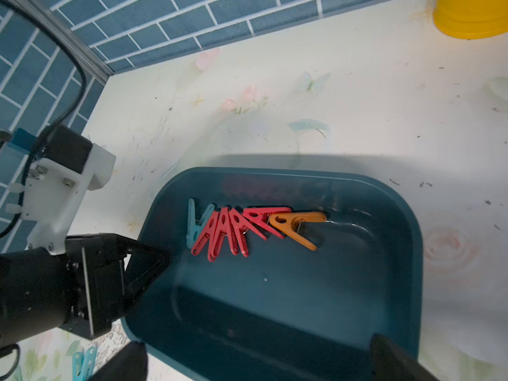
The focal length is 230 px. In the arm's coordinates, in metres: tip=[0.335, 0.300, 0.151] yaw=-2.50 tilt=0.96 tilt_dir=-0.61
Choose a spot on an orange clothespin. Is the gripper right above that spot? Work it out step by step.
Orange clothespin: at (286, 222)
Going straight down, the gripper lands at: (314, 338)
Gap right in the image ≈ -0.014 m
Gap up in the image ≈ 0.098 m
Image right, in the arm's axes = (cos(yaw), sin(yaw)) = (cos(-2.50), sin(-2.50)) = (-0.801, -0.598)
Image up, in the arm's axes = (-sin(yaw), cos(yaw)) = (0.598, -0.801)
Move = gap right × image right + gap up × image up = -0.014 × (-0.801, -0.598) + 0.098 × (0.598, -0.801) = (0.070, -0.070) m
Target = tip + move = (0.335, 0.300) + (0.070, -0.070) = (0.405, 0.230) m
Length of the move = √(0.070² + (-0.070)²) = 0.099 m
Lined up (within 0.02 m)? 0.099 ≥ 0.02, so no
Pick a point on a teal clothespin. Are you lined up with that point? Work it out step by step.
Teal clothespin: at (194, 228)
Going straight down, the gripper lands at: (314, 338)
Gap right in the image ≈ -0.122 m
Gap up in the image ≈ 0.105 m
Image right, in the arm's axes = (cos(yaw), sin(yaw)) = (cos(-2.50), sin(-2.50)) = (-0.801, -0.598)
Image up, in the arm's axes = (-sin(yaw), cos(yaw)) = (0.598, -0.801)
Move = gap right × image right + gap up × image up = -0.122 × (-0.801, -0.598) + 0.105 × (0.598, -0.801) = (0.161, -0.011) m
Target = tip + move = (0.335, 0.300) + (0.161, -0.011) = (0.496, 0.289) m
Length of the move = √(0.161² + (-0.011)²) = 0.161 m
Lined up (within 0.02 m)? 0.161 ≥ 0.02, so no
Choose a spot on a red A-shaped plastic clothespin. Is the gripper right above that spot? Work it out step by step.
Red A-shaped plastic clothespin: at (224, 229)
Going straight down, the gripper lands at: (314, 338)
Gap right in the image ≈ -0.086 m
Gap up in the image ≈ 0.102 m
Image right, in the arm's axes = (cos(yaw), sin(yaw)) = (cos(-2.50), sin(-2.50)) = (-0.801, -0.598)
Image up, in the arm's axes = (-sin(yaw), cos(yaw)) = (0.598, -0.801)
Move = gap right × image right + gap up × image up = -0.086 × (-0.801, -0.598) + 0.102 × (0.598, -0.801) = (0.130, -0.030) m
Target = tip + move = (0.335, 0.300) + (0.130, -0.030) = (0.465, 0.270) m
Length of the move = √(0.130² + (-0.030)²) = 0.133 m
Lined up (within 0.02 m)? 0.133 ≥ 0.02, so no
